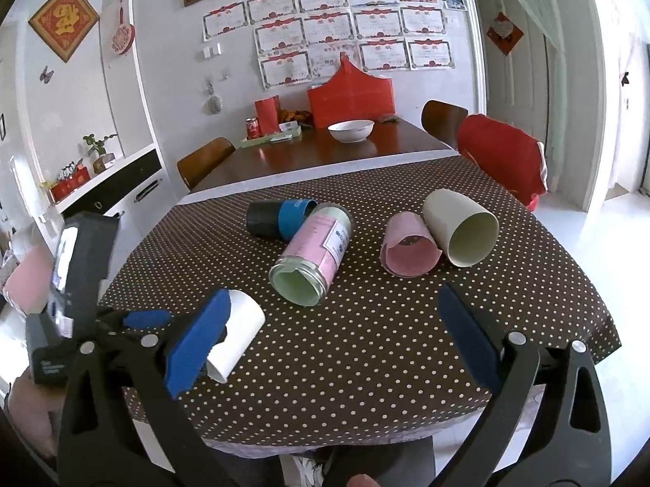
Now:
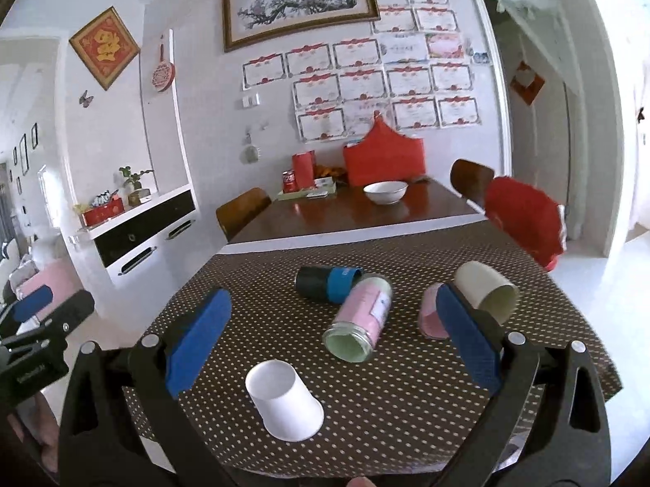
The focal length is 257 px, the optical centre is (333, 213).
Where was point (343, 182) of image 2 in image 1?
[309, 125]
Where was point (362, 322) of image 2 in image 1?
[312, 256]
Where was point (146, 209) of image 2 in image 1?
[111, 174]
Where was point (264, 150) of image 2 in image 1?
[227, 100]
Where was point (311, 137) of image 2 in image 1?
[275, 82]
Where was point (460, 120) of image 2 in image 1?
[431, 63]
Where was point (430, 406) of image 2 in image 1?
[397, 358]
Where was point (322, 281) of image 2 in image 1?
[273, 215]
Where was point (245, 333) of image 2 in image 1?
[195, 281]
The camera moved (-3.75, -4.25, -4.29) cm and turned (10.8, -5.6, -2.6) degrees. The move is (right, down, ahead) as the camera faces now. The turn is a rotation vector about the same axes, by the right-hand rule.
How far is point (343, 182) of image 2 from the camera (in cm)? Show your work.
Same point in image 1: (309, 125)
Lens distortion: small
With the camera's turn undone = (309, 125) rotated by (-10.8, 5.6, 2.6) degrees = (338, 176)
Shift in y = 176 - 182 = -6 px, too small to triangulate
Depth by eye: about 139.7 cm
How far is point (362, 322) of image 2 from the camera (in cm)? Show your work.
Same point in image 1: (312, 256)
Lens distortion: too large to triangulate
Depth by eye: about 30.8 cm
